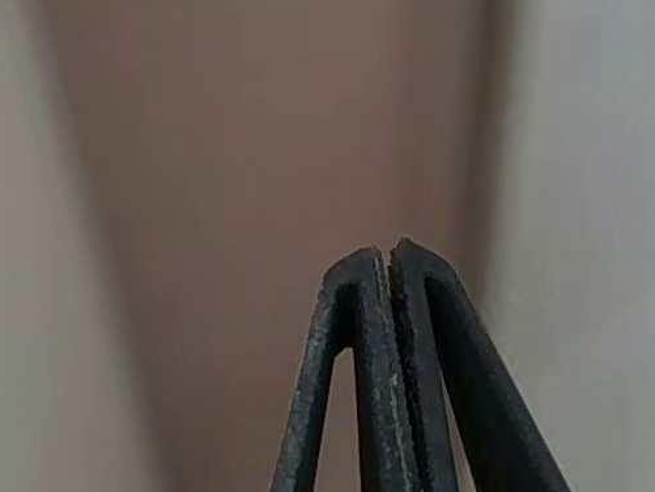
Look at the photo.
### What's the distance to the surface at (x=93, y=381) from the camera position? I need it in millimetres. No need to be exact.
611

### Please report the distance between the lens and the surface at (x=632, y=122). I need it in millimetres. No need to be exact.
595

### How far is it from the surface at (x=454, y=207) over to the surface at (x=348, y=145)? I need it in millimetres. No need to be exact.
96

